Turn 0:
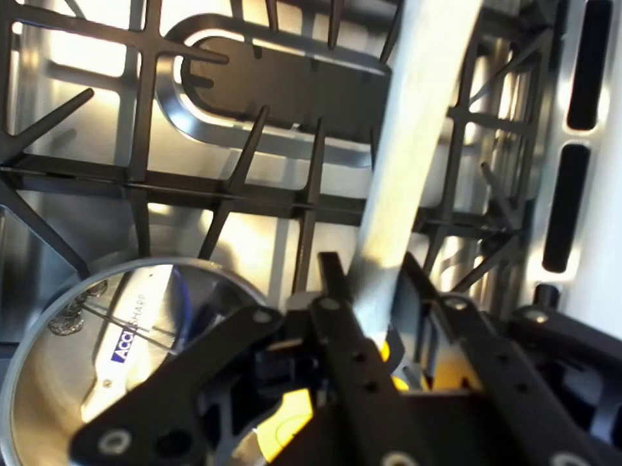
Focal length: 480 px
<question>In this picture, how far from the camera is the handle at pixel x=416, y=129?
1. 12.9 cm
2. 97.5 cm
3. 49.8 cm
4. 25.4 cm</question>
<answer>1. 12.9 cm</answer>
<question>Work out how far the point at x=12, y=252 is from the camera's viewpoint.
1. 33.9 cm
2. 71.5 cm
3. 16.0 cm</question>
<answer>1. 33.9 cm</answer>
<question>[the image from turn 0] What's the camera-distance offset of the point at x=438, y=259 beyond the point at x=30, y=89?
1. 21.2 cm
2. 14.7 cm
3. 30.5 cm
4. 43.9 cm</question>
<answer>1. 21.2 cm</answer>
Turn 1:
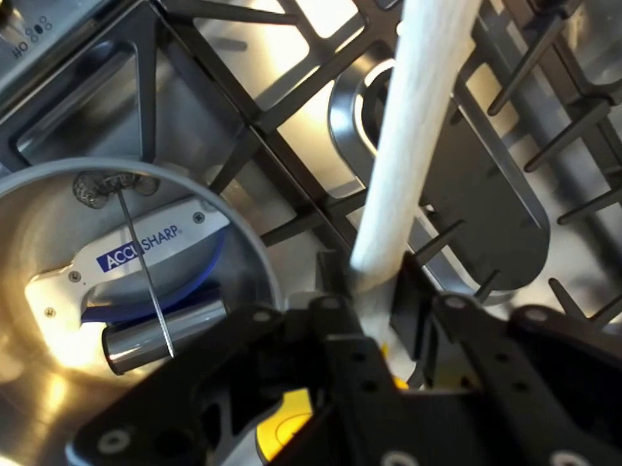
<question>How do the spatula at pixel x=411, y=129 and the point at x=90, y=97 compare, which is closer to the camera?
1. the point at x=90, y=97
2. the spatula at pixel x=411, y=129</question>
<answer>2. the spatula at pixel x=411, y=129</answer>
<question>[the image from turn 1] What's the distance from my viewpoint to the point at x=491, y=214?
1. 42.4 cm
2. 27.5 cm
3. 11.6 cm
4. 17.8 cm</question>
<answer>1. 42.4 cm</answer>
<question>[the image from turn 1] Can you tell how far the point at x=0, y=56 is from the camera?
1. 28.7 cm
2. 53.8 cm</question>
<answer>1. 28.7 cm</answer>
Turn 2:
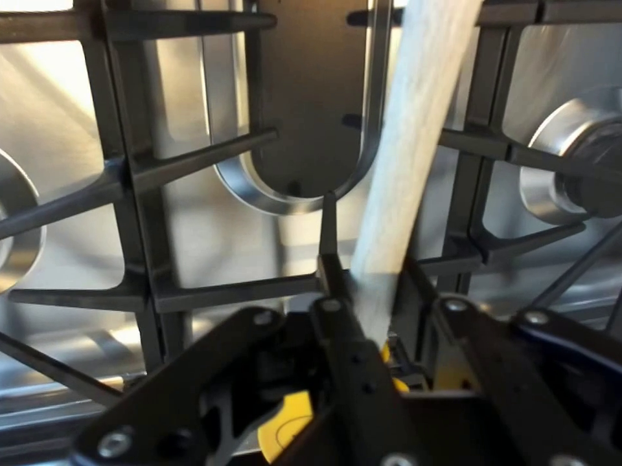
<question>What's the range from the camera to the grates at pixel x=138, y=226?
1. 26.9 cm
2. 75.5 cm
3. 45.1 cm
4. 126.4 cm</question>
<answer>1. 26.9 cm</answer>
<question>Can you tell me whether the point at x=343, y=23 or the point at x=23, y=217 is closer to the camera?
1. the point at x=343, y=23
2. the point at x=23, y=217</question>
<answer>2. the point at x=23, y=217</answer>
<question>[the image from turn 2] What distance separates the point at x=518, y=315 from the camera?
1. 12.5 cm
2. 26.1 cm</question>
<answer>1. 12.5 cm</answer>
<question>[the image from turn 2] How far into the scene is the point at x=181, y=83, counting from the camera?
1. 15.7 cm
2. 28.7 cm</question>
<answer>2. 28.7 cm</answer>
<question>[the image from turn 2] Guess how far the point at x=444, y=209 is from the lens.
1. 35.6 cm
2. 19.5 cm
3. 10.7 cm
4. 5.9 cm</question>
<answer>1. 35.6 cm</answer>
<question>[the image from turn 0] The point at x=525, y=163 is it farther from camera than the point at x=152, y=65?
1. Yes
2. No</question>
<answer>1. Yes</answer>
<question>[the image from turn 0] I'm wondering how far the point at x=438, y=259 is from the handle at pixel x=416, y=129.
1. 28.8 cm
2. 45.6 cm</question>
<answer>2. 45.6 cm</answer>
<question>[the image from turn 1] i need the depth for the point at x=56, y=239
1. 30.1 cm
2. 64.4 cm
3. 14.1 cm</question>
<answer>1. 30.1 cm</answer>
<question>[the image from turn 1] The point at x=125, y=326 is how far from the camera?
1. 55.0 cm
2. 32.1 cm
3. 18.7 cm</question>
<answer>2. 32.1 cm</answer>
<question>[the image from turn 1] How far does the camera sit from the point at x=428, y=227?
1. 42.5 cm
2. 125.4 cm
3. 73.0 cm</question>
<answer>1. 42.5 cm</answer>
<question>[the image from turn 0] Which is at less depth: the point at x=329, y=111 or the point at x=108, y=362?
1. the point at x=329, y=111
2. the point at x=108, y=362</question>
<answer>2. the point at x=108, y=362</answer>
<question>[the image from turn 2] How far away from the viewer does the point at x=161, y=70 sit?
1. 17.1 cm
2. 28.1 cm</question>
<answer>2. 28.1 cm</answer>
